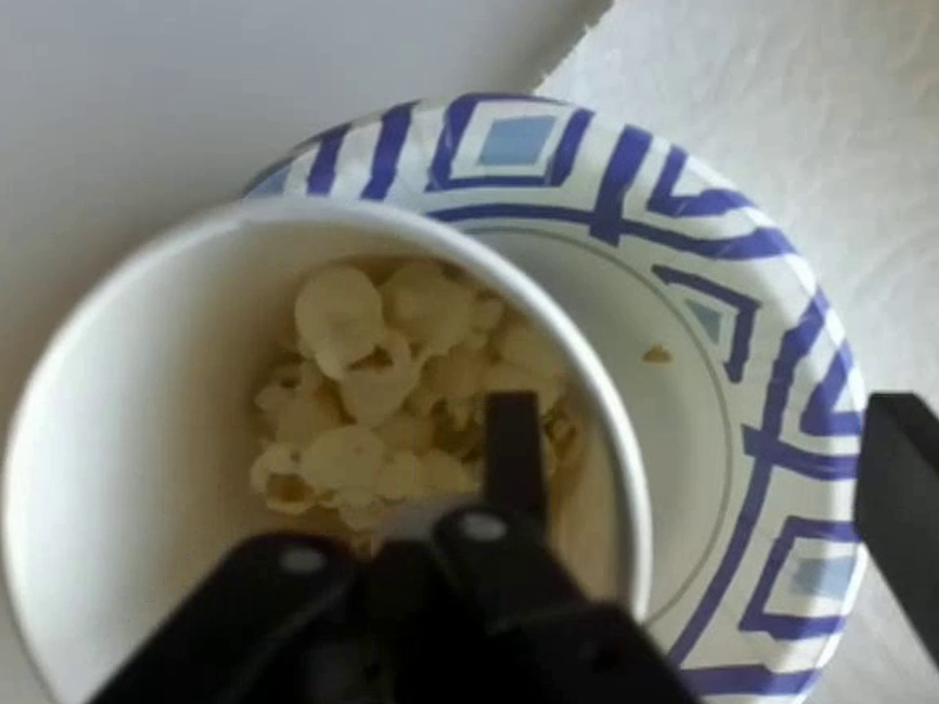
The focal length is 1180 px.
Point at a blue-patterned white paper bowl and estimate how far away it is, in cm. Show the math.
Position in the image: (657, 254)
Edge pixels: (417, 104), (856, 592)
Size in pixels = √((856 - 417)² + (592 - 104)²) = 656 px
Real size ≈ 12.6 cm
Depth = focal length × real size / size in pixels = 1180 × 12.6 / 656 = 22.7 cm
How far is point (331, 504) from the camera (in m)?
0.227
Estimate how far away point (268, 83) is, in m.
0.268
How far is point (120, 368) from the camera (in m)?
0.179
